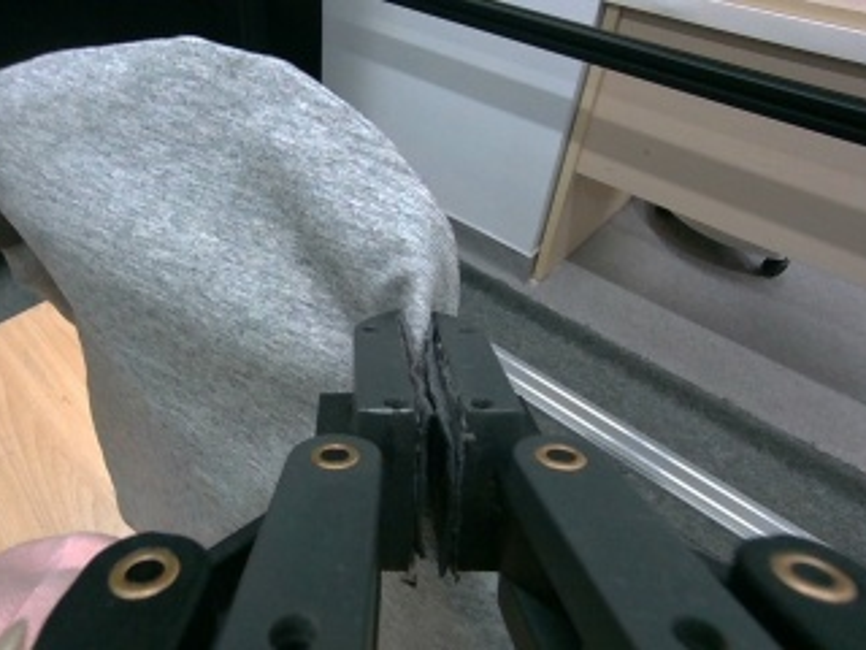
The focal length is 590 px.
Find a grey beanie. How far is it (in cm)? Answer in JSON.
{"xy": [201, 258], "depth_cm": 12.6}
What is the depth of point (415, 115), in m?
1.502
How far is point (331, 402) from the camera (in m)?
0.092
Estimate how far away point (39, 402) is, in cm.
48.8
